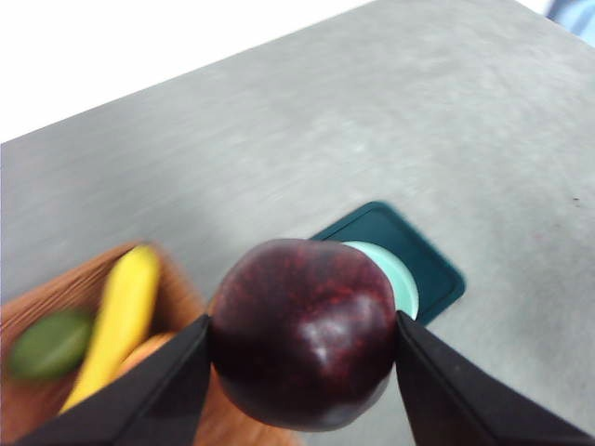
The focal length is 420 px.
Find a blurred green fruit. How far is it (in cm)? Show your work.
Location: (51, 343)
Edges: (50, 313), (50, 380)
Size in the image = 380 − 313 = 67 px
True size ≈ 5.8 cm
Depth = focal length × true size ÷ size in the image = 420 × 5.8 ÷ 67 = 36.4 cm
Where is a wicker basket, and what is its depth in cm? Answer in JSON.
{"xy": [37, 316], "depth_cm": 39.5}
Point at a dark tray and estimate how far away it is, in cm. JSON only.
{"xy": [431, 269], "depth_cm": 51.6}
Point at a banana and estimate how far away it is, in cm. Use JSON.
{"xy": [120, 316], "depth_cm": 38.5}
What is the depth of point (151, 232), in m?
0.515
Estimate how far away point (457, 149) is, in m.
0.637
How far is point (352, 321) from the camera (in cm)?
10.2
